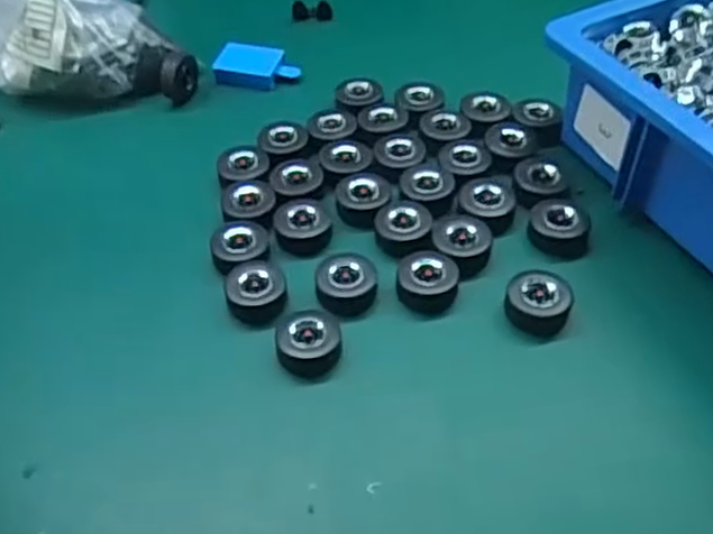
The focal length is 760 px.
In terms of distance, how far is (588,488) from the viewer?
0.405m

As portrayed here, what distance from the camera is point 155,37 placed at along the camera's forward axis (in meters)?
0.606

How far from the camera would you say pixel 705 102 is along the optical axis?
48.2cm

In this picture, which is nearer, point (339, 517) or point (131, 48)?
point (339, 517)

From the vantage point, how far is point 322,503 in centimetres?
38.8

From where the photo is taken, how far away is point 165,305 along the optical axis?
20.04 inches

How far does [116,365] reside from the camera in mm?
467

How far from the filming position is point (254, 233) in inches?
19.34

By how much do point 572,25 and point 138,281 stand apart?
0.337 m

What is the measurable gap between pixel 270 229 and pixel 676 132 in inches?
9.74

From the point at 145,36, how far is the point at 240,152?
14.6 centimetres

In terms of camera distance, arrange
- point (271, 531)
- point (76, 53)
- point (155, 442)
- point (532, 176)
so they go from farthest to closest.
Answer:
point (76, 53) → point (532, 176) → point (155, 442) → point (271, 531)

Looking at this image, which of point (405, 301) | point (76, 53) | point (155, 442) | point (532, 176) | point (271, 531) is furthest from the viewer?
point (76, 53)

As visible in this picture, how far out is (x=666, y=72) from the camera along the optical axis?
49.5cm

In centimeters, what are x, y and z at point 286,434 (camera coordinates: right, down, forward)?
(-3.8, 9.2, 41.9)

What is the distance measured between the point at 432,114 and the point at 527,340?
196mm

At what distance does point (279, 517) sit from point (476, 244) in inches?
8.15

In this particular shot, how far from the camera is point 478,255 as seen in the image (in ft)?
1.583

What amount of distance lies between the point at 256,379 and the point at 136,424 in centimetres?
7.3

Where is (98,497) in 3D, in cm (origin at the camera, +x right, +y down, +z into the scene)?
(-13.5, 12.0, 39.2)

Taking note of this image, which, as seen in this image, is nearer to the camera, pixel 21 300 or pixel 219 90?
pixel 21 300

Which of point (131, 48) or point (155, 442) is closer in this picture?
point (155, 442)

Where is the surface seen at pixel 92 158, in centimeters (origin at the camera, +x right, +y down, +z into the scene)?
(-20.3, -8.4, 57.8)
